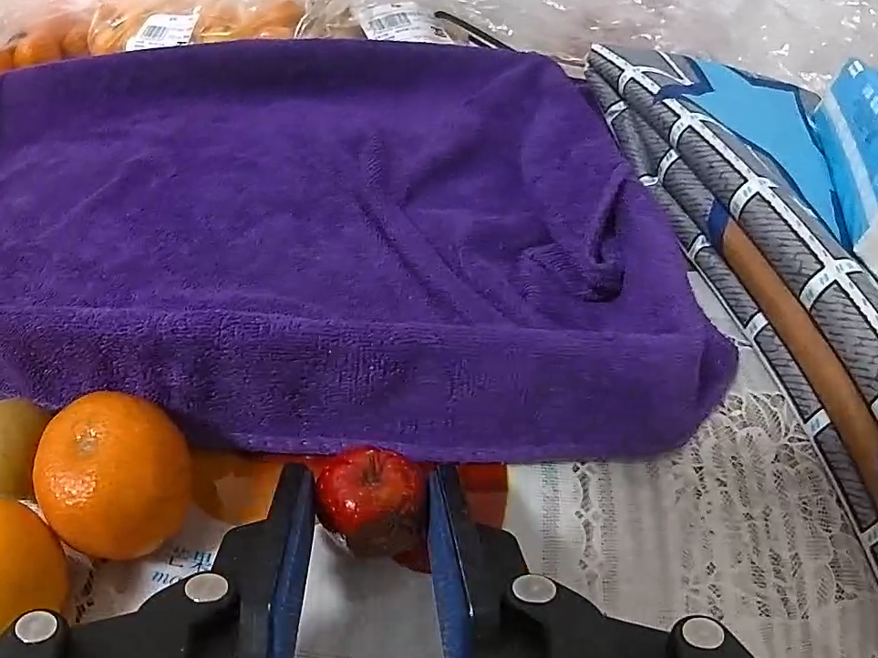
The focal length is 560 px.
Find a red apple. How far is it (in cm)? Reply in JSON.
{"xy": [371, 490], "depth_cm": 11.1}
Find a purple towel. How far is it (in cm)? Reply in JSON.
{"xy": [301, 243], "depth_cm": 19.3}
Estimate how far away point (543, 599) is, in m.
0.073
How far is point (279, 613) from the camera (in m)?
0.077
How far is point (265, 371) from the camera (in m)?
0.128
